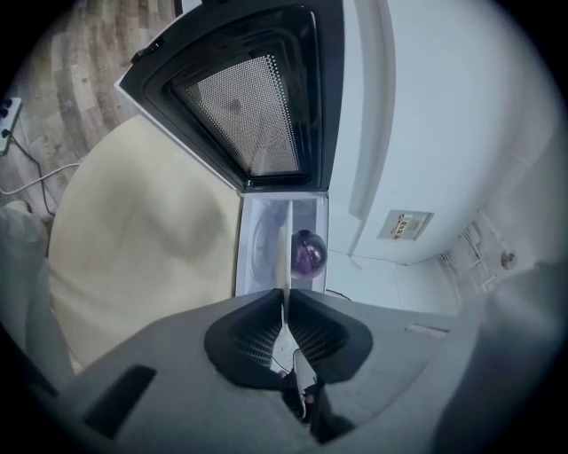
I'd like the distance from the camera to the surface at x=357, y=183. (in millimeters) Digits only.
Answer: 1093
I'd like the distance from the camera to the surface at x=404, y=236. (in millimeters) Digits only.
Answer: 1270
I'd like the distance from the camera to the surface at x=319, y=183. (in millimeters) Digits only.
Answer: 282
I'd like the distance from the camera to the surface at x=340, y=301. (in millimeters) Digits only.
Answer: 76
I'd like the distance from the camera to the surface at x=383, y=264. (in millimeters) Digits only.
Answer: 1609
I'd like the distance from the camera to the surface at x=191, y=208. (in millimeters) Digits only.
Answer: 228
